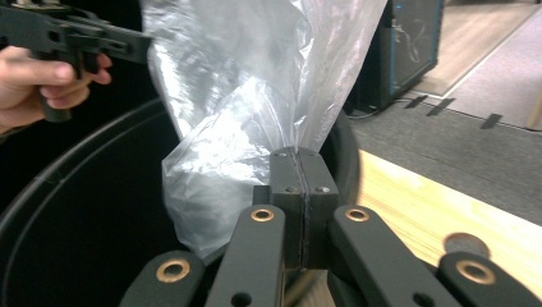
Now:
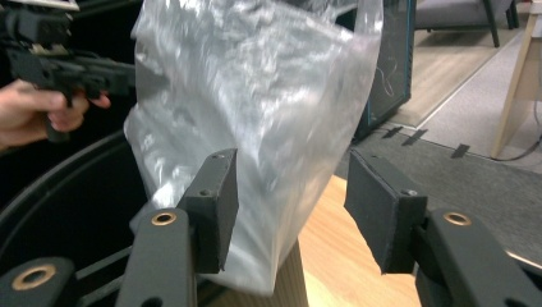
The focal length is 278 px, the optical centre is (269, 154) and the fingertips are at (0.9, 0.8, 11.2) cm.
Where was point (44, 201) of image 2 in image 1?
[59, 189]
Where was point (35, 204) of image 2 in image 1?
[49, 192]
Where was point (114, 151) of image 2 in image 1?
[132, 130]
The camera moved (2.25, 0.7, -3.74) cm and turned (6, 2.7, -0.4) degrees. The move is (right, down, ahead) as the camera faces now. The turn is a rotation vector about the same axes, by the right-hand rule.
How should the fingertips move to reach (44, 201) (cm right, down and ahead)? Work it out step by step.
Same point in image 1: (59, 189)
Lens distortion: small
Without the rotation = (59, 189) rotated by (-6, -2.7, 0.4) degrees = (33, 219)
Parallax in y = 219 - 201 = 18 px
Pixels from centre = 219 - 154 = 65 px
Depth = (focal length × move down - pixels from centre × move ahead) / parallax = (278 × 0.7 - 65 × (-3.74)) / 18 = (194.6 - (-243.1)) / 18 = 437.7 / 18 = 24.3 cm
Right of the camera ≈ -19.9 cm
Down from the camera ≈ 4.2 cm
From the fingertips = (right, down, depth) - fingertips = (-19.9, 4.2, 24.3) - (0.9, 0.8, 11.2) = (-20.8, 3.4, 13.1) cm
Would closing now pinch that exact spot? no
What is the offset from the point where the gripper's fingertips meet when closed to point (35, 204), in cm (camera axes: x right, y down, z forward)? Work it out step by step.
Same point in image 1: (49, 192)
Lens distortion: small
Without the rotation = (49, 192) rotated by (-6, -2.7, 0.4) degrees = (22, 223)
Parallax in y = 223 - 204 = 19 px
Pixels from centre = 223 - 154 = 69 px
Depth = (focal length × move down - pixels from centre × move ahead) / parallax = (278 × 0.7 - 69 × (-3.74)) / 19 = (194.6 - (-258.06)) / 19 = 452.66 / 19 = 23.8 cm
Right of the camera ≈ -20.3 cm
Down from the camera ≈ 4.3 cm
From the fingertips = (right, down, depth) - fingertips = (-20.3, 4.3, 23.8) - (0.9, 0.8, 11.2) = (-21.2, 3.5, 12.6) cm
Would closing now pinch that exact spot? no
